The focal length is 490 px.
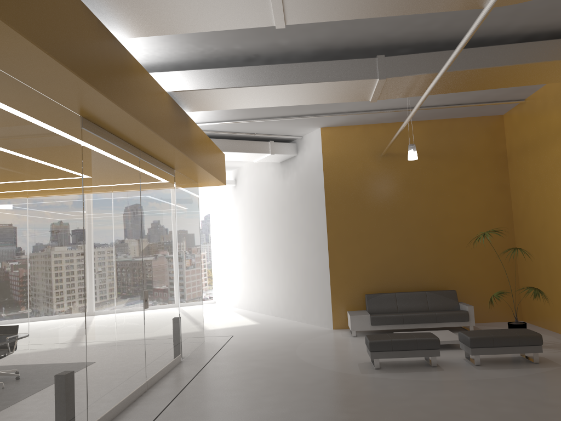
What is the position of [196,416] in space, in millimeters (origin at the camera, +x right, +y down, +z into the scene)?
(-922, 2270, 5362)

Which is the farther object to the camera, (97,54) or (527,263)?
(527,263)

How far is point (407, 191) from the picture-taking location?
1076cm

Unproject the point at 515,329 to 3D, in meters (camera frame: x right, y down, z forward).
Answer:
(3.49, 1.76, 7.20)

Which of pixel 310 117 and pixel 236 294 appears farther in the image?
pixel 236 294

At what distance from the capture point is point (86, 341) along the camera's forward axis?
494 centimetres

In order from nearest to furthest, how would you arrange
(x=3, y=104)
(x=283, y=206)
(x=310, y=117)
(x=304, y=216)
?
1. (x=3, y=104)
2. (x=310, y=117)
3. (x=304, y=216)
4. (x=283, y=206)

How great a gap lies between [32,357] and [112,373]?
1.65 m

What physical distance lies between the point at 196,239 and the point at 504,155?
6.91 meters

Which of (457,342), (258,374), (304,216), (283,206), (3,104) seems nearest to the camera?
(3,104)

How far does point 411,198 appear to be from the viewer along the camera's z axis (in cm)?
1074

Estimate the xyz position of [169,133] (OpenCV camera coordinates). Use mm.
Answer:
(-1500, -1040, 6567)

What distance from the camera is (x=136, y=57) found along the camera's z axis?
262 inches

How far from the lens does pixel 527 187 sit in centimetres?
975

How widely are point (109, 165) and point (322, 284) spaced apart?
21.0ft

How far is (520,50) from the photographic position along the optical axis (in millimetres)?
6464

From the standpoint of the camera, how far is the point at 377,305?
33.3 ft

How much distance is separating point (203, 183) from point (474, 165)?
19.5ft

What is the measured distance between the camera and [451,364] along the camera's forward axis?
23.0ft

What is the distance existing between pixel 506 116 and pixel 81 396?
9.80 metres

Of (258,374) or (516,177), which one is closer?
(258,374)

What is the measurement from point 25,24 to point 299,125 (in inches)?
305

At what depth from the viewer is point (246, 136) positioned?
37.7 feet
